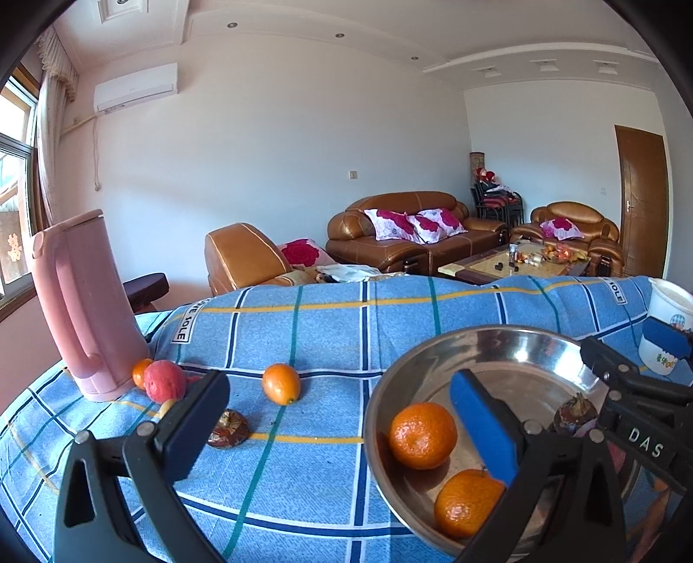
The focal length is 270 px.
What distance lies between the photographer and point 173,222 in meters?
1.908

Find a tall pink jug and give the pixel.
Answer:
(82, 303)

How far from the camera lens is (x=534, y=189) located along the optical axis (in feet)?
9.639

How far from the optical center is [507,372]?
218 mm

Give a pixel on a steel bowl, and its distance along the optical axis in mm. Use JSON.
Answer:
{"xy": [477, 342], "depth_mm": 237}

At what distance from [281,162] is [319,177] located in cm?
42.8

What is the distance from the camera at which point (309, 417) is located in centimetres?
21.6

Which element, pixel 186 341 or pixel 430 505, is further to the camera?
pixel 186 341

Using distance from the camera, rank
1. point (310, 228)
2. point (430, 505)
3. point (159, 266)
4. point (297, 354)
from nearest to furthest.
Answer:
1. point (430, 505)
2. point (297, 354)
3. point (159, 266)
4. point (310, 228)

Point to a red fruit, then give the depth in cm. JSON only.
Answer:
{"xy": [165, 381], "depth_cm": 21.9}

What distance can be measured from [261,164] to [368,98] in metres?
1.581

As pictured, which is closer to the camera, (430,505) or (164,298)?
(430,505)

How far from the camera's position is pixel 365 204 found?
259.5cm

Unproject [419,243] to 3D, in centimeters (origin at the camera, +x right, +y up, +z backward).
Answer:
(74.2, 48.0, -231.9)

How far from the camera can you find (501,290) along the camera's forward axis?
0.264 metres

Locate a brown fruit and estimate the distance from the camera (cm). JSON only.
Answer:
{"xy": [228, 429], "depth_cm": 18.3}

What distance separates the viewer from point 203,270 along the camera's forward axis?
7.071 feet

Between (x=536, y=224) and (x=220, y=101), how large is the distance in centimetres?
389.5

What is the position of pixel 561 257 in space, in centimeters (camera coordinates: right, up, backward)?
(153.7, 27.0, -134.0)

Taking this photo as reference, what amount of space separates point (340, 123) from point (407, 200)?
1153 mm

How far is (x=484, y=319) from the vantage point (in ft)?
0.835
